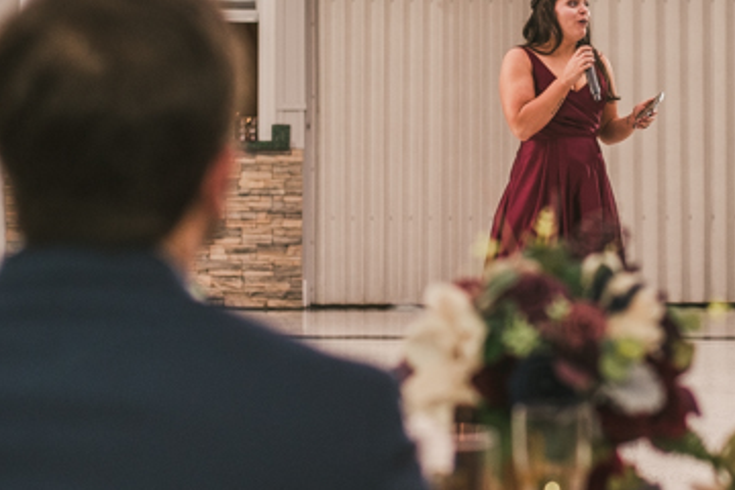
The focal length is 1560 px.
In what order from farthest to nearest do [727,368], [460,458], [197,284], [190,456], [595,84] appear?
[197,284]
[727,368]
[595,84]
[460,458]
[190,456]

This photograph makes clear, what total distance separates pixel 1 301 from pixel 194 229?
149 millimetres

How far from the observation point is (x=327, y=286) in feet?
33.2

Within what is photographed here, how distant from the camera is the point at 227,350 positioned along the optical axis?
1.09 metres

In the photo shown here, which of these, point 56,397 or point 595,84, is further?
point 595,84

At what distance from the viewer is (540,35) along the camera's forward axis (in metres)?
5.48

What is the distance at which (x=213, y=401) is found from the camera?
3.51 ft

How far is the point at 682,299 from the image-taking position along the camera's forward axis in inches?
394

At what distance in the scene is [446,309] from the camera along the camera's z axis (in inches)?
65.2

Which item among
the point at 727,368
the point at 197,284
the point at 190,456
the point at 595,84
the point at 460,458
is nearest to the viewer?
the point at 190,456

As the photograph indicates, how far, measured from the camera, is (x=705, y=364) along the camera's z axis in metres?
7.05

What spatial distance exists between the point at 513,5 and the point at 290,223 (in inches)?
78.7

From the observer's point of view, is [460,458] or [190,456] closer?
[190,456]

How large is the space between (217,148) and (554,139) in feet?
14.3

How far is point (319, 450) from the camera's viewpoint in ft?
3.49

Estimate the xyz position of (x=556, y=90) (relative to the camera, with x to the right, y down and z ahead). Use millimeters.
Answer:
(635, -519, 5220)

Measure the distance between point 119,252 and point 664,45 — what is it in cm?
908

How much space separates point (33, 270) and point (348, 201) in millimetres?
8949

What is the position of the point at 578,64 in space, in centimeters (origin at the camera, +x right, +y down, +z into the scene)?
(70, -60, 516)

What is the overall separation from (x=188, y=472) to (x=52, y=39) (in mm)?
321

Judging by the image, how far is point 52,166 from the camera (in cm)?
114

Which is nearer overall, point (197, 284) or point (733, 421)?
point (733, 421)

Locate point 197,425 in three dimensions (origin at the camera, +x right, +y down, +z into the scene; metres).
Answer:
(-0.11, 0.12, 1.06)
